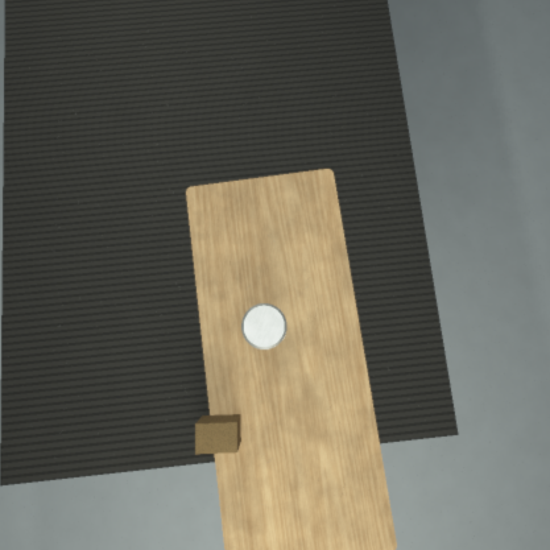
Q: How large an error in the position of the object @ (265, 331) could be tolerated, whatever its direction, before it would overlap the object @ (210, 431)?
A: About 11.9 centimetres
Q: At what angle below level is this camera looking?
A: About 83°
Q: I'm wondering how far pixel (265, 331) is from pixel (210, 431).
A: About 18.0 centimetres
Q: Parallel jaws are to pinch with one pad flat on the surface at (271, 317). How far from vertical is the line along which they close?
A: About 1°
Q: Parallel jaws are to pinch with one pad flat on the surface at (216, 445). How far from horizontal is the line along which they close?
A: About 90°
